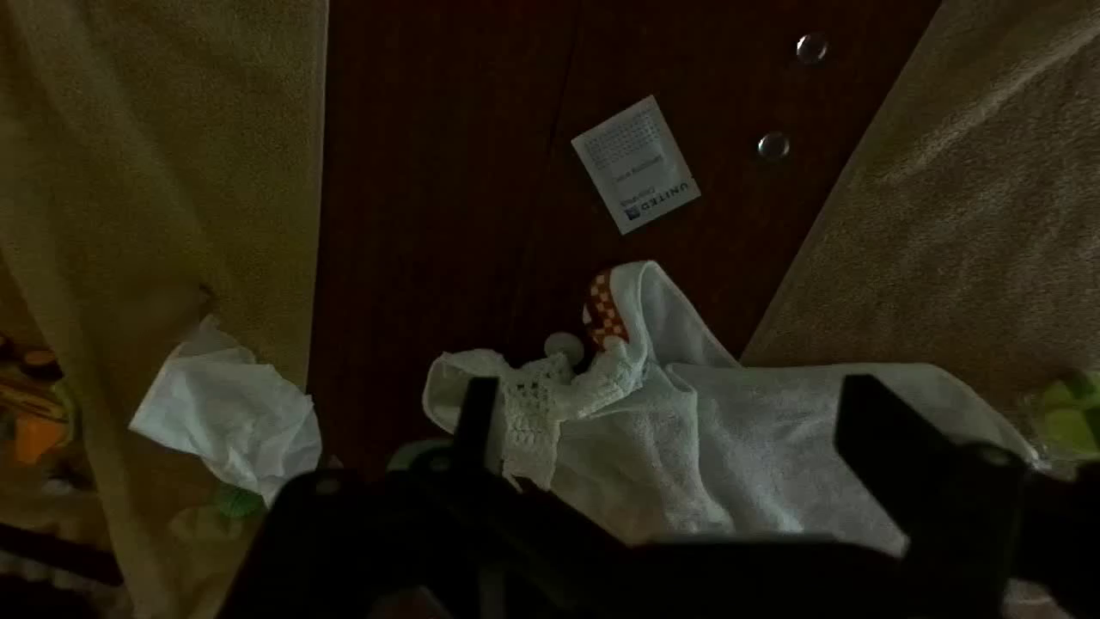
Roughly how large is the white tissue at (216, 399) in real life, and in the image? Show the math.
Physical size ≈ 15.2 cm
Edges: (161, 367), (318, 458)
Apparent size = √((318 − 161)² + (458 − 367)²) = 181 px
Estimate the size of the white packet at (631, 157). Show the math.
Physical size ≈ 7.8 cm
Edges: (611, 118), (661, 214)
Apparent size = √((661 − 611)² + (214 − 118)²) = 108 px
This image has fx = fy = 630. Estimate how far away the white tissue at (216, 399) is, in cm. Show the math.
Distance from the camera = focal length × physical size / apparent size = 630 × 15.2 / 181 = 52.9 cm
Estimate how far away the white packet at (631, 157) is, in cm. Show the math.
Distance from the camera = focal length × physical size / apparent size = 630 × 7.8 / 108 = 45.5 cm
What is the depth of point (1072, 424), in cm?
46.6
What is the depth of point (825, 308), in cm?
48.7
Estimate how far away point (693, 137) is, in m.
0.439
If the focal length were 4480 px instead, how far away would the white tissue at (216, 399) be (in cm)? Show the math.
Distance from the camera = focal length × physical size / apparent size = 4480 × 15.2 / 181 = 376.2 cm
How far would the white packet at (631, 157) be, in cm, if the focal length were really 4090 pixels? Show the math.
Distance from the camera = focal length × physical size / apparent size = 4090 × 7.8 / 108 = 295.4 cm
